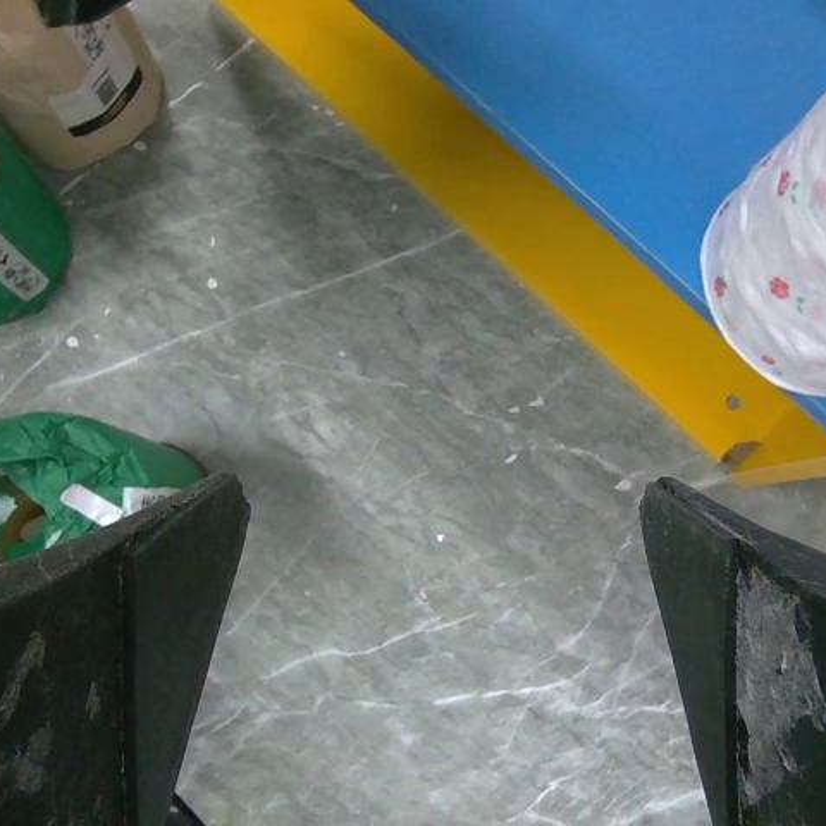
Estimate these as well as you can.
(1) To nudge the tan roll @ (74, 90) with the gripper, which way should the gripper head, left or right, from the camera's view?
(A) right
(B) left
Solution: (B)
(2) In photo terms, if a rope tied to the tan roll @ (74, 90) is pulled leftwards, does the tan roll @ (74, 90) move away from the centre or toward the centre?
(A) away from the centre
(B) toward the centre
Solution: (A)
